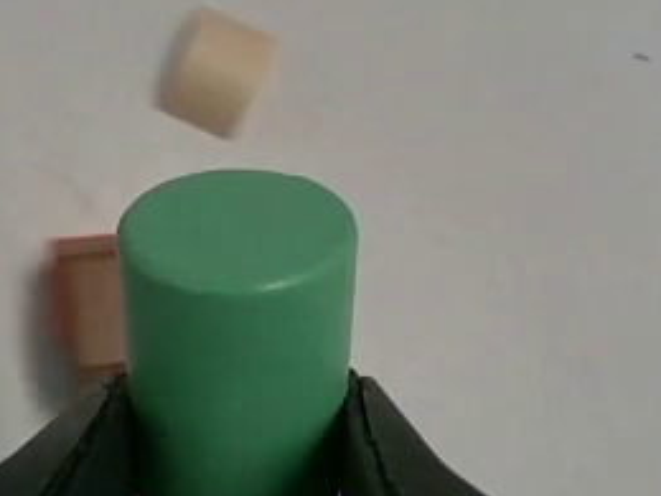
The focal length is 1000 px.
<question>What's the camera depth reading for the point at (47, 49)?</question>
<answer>The point at (47, 49) has a depth from the camera of 14.1 inches.</answer>
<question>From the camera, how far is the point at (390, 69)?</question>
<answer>The point at (390, 69) is at a depth of 15.8 inches.</answer>
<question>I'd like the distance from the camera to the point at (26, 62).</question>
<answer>The camera depth at the point at (26, 62) is 13.9 inches.</answer>
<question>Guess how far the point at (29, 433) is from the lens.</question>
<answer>As far as I can tell, the point at (29, 433) is 12.7 inches from the camera.</answer>
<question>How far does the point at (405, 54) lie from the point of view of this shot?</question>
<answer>The distance between the camera and the point at (405, 54) comes out to 15.9 inches.</answer>
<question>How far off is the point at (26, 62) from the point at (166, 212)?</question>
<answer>The straight-line distance between the point at (166, 212) and the point at (26, 62) is 10.0 inches.</answer>
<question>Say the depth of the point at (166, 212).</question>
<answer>The camera depth at the point at (166, 212) is 4.9 inches.</answer>
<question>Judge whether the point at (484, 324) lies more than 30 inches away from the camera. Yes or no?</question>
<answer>No.</answer>
